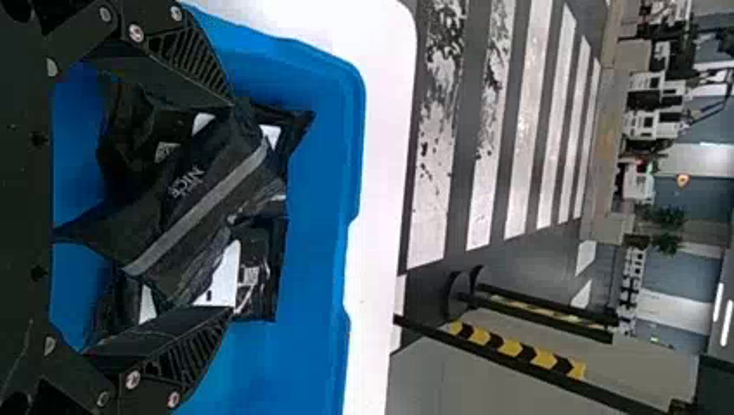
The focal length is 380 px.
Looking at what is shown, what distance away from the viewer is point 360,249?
43.4 cm

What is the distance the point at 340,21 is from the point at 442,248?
1.995 metres

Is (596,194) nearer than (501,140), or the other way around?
(501,140)

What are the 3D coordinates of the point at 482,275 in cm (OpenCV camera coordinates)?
(84.6, 51.6, 276.3)

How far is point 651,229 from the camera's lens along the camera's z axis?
1015.4 centimetres

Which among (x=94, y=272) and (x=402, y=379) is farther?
(x=402, y=379)

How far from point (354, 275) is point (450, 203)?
1915 mm

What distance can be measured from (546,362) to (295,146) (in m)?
2.281

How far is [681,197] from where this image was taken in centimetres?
974.5

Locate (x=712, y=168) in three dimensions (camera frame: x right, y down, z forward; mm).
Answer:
(8602, -939, 9259)

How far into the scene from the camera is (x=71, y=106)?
0.688 feet

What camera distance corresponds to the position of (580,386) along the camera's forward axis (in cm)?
130.4

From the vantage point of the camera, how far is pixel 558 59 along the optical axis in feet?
11.916

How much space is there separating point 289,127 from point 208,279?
0.123m

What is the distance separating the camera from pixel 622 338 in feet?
7.770

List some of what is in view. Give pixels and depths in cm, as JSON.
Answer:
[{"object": "crumpled black pouch", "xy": [186, 196], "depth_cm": 20.8}]

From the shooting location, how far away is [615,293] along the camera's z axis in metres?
9.851

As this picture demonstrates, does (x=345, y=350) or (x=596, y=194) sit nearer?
(x=345, y=350)
